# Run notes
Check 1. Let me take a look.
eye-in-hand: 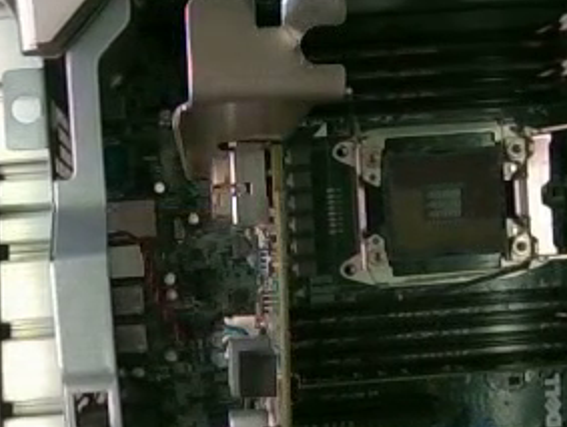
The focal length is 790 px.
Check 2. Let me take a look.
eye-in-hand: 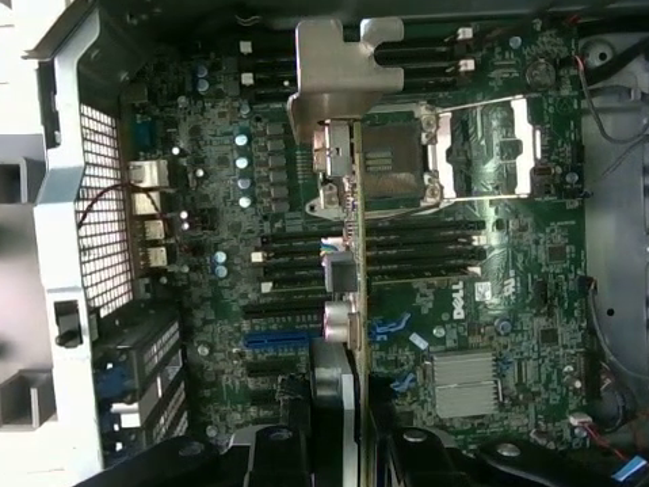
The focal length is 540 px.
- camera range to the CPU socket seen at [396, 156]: 363 mm
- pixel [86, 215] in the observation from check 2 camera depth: 245 mm
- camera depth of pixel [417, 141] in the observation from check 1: 390 mm
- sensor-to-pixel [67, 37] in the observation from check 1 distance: 238 mm
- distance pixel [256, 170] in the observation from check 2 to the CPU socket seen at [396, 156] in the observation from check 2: 95 mm
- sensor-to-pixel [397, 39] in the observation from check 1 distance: 391 mm
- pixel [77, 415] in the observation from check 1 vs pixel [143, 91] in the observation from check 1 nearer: pixel [77, 415] in the observation from check 1
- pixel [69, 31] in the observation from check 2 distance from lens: 219 mm
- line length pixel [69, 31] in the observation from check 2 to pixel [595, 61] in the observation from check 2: 345 mm
